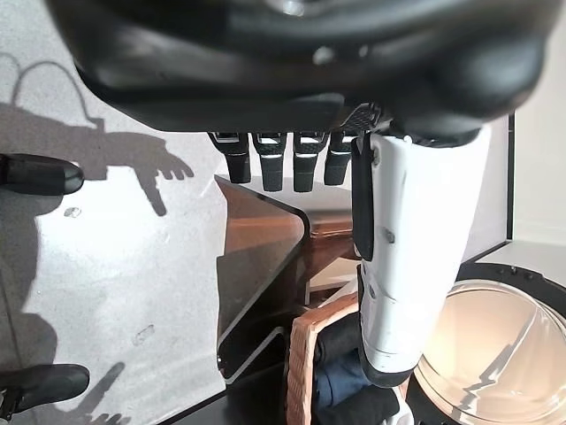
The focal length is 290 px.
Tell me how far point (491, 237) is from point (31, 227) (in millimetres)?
1767

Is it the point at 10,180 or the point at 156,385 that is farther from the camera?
the point at 156,385

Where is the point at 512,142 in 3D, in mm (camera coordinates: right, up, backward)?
(1166, 350, -1494)

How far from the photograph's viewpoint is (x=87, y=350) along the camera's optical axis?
1.691 ft

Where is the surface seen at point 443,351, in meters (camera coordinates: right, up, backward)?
(0.312, -0.289, -0.581)

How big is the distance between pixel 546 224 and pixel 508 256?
317mm

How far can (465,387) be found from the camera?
542 millimetres

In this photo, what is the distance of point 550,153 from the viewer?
1.352 metres

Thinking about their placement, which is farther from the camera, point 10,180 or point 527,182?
point 527,182

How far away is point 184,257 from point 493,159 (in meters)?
1.539

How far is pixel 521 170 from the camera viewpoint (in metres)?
1.479

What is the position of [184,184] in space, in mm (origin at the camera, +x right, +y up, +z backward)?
(-221, 50, -595)

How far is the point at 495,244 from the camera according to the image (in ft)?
4.907

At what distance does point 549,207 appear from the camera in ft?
4.578

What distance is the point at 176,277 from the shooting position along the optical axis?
59.6cm

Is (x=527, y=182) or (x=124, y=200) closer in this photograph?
(x=124, y=200)

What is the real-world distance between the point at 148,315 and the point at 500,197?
1688 mm

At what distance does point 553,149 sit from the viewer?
4.392 feet

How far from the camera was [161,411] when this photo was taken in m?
0.591

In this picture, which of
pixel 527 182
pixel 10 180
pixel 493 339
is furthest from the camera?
pixel 527 182

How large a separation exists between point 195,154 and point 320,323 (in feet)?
1.423

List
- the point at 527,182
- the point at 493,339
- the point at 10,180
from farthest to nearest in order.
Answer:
the point at 527,182 → the point at 493,339 → the point at 10,180

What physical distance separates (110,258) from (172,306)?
6.10 inches
